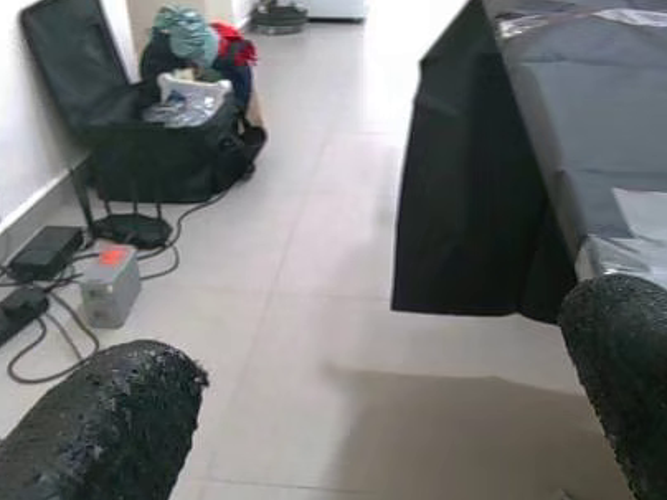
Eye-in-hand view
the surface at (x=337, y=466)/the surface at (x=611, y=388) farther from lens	The surface at (x=337, y=466)
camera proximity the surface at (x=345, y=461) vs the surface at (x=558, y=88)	The surface at (x=558, y=88)
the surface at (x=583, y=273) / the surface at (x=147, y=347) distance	9.1 inches
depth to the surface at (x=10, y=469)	2.6 inches
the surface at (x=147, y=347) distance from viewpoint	3.7 inches
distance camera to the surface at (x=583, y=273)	11.1 inches
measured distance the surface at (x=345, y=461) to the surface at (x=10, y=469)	42.5 inches
